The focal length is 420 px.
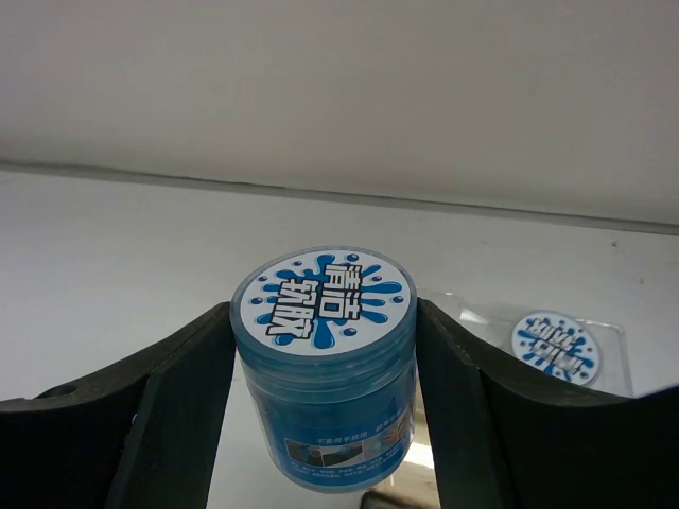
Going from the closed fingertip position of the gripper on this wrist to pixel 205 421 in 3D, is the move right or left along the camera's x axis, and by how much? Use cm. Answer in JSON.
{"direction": "left", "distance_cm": 3.1}

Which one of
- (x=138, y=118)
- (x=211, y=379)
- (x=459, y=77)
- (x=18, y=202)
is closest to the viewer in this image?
(x=211, y=379)

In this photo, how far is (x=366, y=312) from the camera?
0.133m

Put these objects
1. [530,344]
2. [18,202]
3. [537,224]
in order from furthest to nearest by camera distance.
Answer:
[18,202] → [537,224] → [530,344]

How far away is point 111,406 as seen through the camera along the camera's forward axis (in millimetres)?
67

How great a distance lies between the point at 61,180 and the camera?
1.865 feet

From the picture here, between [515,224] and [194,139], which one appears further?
[194,139]

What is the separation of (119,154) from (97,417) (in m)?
0.580

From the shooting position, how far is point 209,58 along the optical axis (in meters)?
0.401

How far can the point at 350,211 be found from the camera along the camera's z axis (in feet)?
1.596

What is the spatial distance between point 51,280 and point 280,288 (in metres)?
0.442

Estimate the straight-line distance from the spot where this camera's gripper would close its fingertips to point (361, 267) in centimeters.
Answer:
2.0

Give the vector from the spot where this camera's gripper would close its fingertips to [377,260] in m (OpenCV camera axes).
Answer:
(0.018, -0.018, 0.008)

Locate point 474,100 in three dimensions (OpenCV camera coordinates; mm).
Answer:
(120, -143, 378)

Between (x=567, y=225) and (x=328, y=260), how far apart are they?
14.95 inches

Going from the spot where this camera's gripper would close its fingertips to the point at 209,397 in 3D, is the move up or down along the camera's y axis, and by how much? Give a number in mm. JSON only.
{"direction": "down", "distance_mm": 19}

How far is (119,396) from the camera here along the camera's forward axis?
0.232 ft

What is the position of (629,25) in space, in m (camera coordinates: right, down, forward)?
(0.208, -0.168, 0.300)

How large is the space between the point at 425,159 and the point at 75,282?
0.408 meters

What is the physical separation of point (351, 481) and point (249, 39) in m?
0.369

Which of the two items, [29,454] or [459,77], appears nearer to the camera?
[29,454]

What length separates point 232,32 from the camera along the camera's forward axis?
0.373m

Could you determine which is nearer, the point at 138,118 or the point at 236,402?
the point at 236,402

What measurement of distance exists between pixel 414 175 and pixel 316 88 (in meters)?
0.146

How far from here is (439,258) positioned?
1.432ft

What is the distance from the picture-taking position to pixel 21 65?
0.462m

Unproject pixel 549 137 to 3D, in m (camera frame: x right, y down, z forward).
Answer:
(0.196, -0.114, 0.393)
